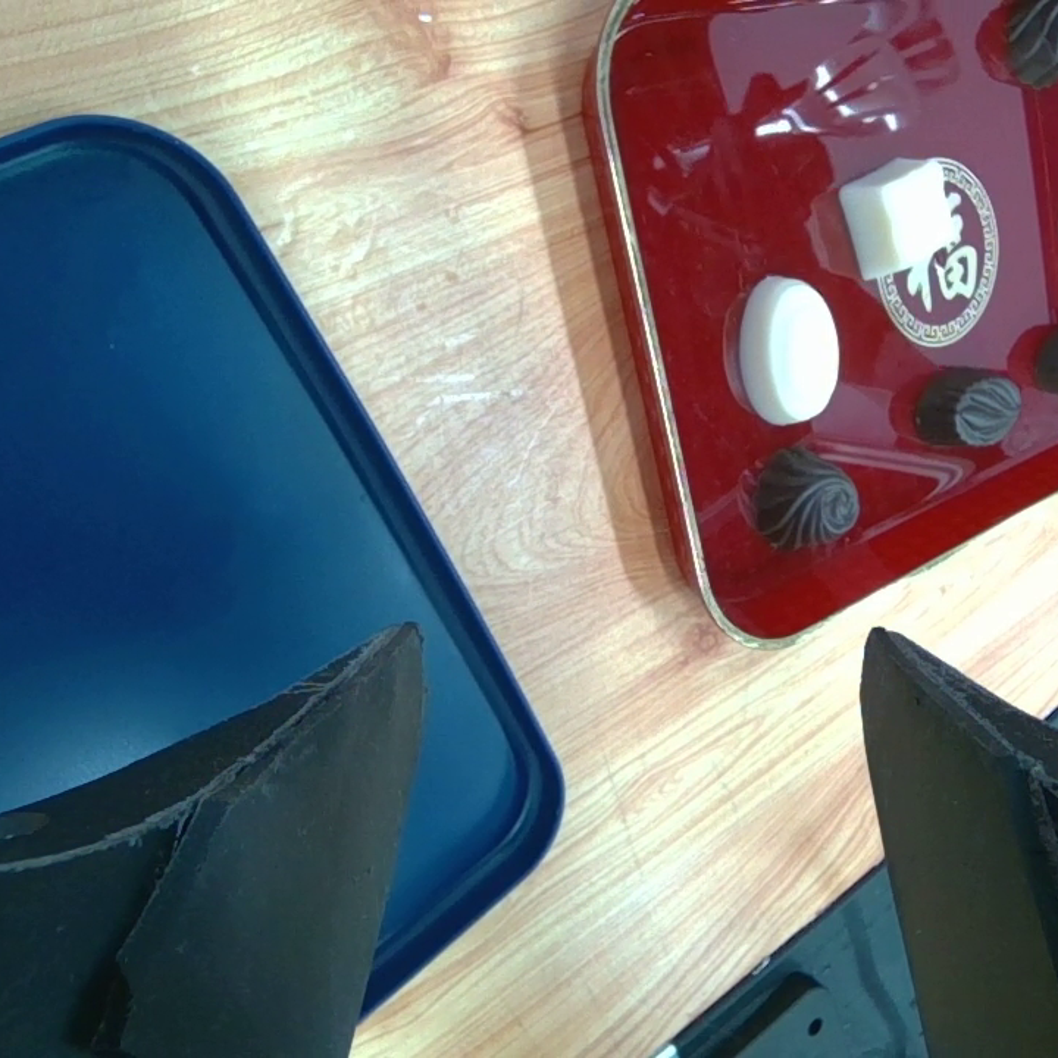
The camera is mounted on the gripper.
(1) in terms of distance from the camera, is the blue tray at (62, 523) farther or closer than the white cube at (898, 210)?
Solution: Closer
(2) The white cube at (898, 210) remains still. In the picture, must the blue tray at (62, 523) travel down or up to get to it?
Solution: Up
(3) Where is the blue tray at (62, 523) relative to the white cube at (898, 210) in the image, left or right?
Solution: Left
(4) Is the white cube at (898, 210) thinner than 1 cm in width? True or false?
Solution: False
